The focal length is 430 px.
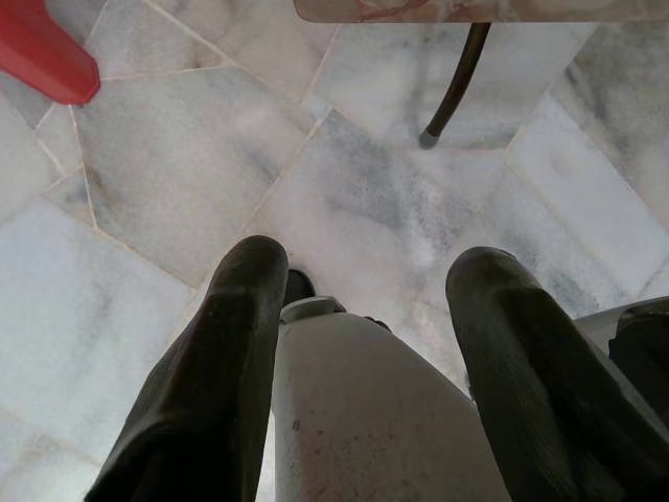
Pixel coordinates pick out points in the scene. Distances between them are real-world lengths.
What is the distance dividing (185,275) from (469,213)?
43.7 cm

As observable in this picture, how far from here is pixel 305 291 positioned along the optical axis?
2.016 ft

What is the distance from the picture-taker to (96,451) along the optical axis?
0.612 metres

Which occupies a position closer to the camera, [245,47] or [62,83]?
[62,83]

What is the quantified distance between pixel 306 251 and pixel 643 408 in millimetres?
584

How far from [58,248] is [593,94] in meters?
0.852

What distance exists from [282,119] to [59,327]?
17.34 inches

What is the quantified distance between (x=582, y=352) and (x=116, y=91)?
706 mm

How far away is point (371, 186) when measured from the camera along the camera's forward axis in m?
0.646

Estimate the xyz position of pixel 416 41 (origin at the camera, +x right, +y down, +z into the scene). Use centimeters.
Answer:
(12.5, -32.2, 65.3)

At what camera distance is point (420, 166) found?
0.653 metres

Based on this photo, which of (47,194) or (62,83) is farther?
(47,194)

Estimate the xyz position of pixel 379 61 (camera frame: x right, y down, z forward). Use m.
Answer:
(0.068, -0.289, 0.648)

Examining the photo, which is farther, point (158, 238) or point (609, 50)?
point (609, 50)

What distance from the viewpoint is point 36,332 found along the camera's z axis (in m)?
0.607

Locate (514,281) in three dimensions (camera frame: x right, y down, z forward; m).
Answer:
(0.034, 0.006, 0.082)

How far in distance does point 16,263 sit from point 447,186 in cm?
63.8

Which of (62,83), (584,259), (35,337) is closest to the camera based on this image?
(62,83)

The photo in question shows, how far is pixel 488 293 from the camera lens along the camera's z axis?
83 millimetres

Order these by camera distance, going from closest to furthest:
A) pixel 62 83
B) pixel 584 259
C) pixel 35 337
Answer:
1. pixel 62 83
2. pixel 35 337
3. pixel 584 259

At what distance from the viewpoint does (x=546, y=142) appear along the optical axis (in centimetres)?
67.3

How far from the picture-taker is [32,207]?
0.606m

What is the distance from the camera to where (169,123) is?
0.625 m
